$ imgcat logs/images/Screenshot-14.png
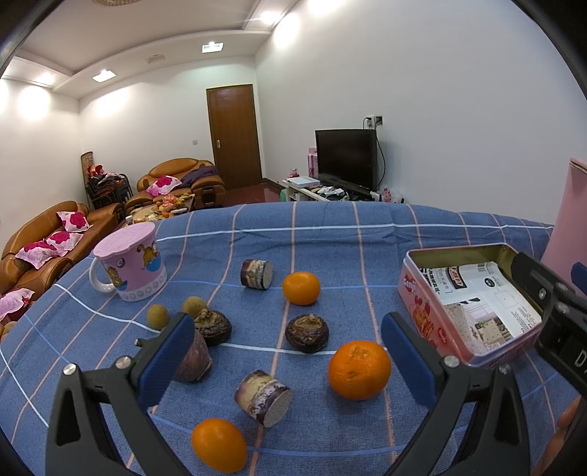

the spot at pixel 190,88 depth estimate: 308.0 centimeters
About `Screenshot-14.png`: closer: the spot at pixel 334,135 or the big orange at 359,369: The big orange at 359,369
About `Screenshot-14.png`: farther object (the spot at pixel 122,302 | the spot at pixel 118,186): The spot at pixel 118,186
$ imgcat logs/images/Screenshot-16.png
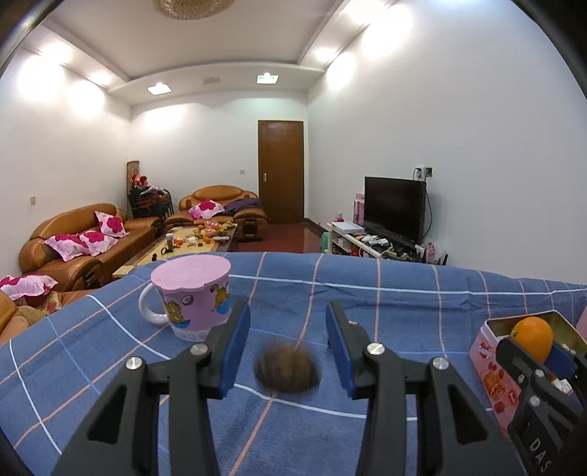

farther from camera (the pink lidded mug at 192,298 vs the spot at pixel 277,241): The spot at pixel 277,241
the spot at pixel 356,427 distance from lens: 13.6 centimeters
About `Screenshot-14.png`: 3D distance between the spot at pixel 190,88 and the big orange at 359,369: 464.2 centimeters
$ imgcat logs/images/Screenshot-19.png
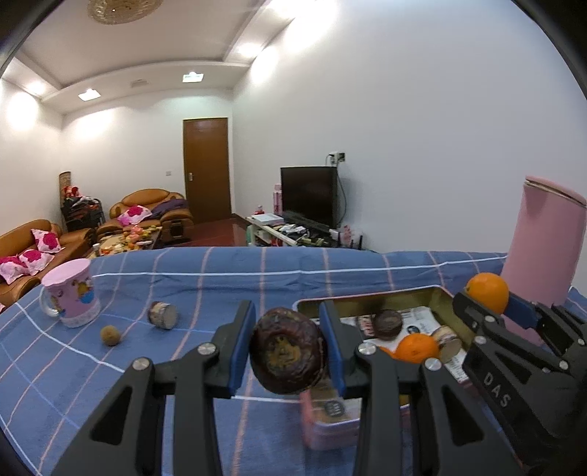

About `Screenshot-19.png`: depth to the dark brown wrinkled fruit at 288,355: 8.9 centimeters
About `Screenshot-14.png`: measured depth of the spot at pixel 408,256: 21.5 centimeters
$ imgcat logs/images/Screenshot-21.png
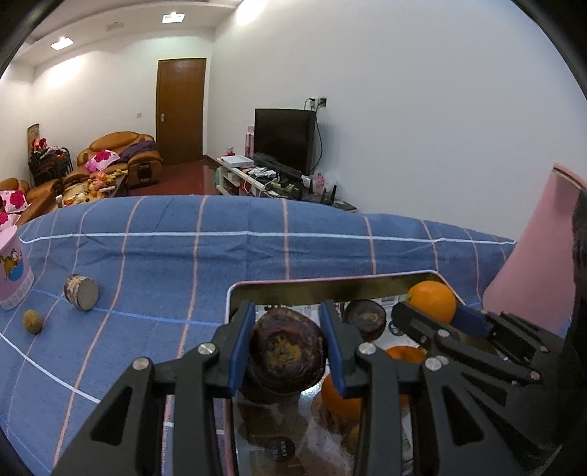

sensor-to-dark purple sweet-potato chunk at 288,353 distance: 8.9 centimeters
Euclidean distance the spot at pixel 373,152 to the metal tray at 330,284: 118.7 centimeters
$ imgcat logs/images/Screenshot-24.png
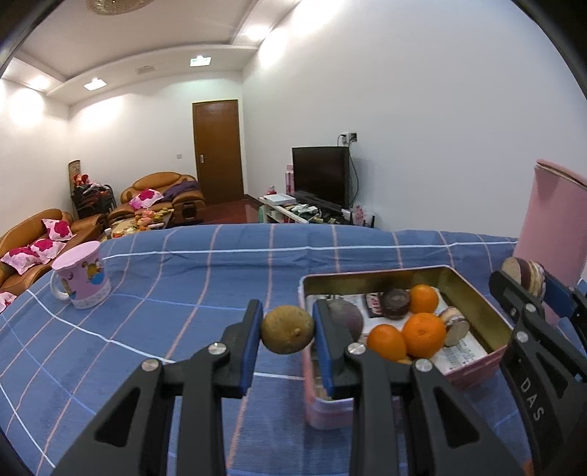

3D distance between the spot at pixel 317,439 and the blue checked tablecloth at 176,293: 25.6 centimeters
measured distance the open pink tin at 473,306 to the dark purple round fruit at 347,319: 16.3 centimeters
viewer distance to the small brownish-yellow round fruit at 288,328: 10.1 centimeters
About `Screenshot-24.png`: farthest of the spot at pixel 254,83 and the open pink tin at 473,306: The spot at pixel 254,83
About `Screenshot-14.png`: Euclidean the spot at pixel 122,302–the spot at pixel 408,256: 37.3 centimeters
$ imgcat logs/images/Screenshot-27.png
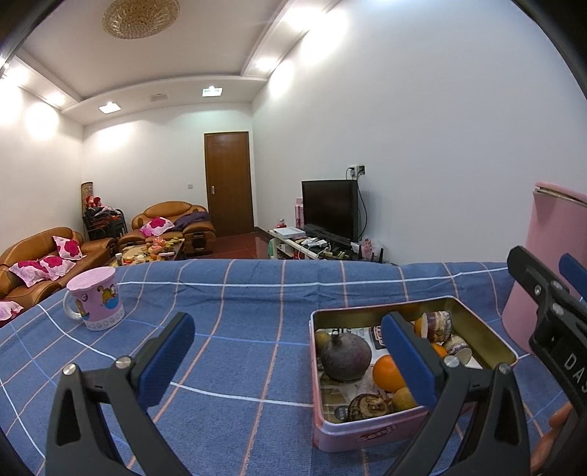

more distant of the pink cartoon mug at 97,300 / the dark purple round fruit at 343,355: The pink cartoon mug
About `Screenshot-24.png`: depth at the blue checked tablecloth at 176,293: 28.7 centimeters
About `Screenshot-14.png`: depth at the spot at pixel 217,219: 34.7 centimeters
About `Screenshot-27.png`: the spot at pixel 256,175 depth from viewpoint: 428.2 centimeters
